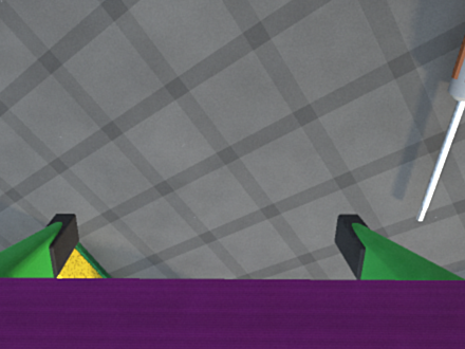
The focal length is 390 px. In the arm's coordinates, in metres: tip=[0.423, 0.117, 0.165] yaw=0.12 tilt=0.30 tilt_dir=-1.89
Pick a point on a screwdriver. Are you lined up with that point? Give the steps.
Screwdriver: at (462, 95)
Going straight down, the gripper lands at: (222, 142)
Gap right in the picture ≈ 0.104 m
Gap up in the picture ≈ 0.040 m
Picture right, in the arm's axes = (cos(yaw), sin(yaw)) = (cos(0.12), sin(0.12)) = (0.993, 0.120)
Picture up, in the arm's axes = (-sin(yaw), cos(yaw)) = (-0.120, 0.993)
Move = gap right × picture right + gap up × picture up = 0.104 × (0.993, 0.120) + 0.040 × (-0.120, 0.993) = (0.098, 0.052) m
Goal = tip + move = (0.423, 0.117) + (0.098, 0.052) = (0.521, 0.169) m
Distance to move = √(0.098² + 0.052²) = 0.111 m
Lined up (within 0.02 m)? 0.111 ≥ 0.02, so no
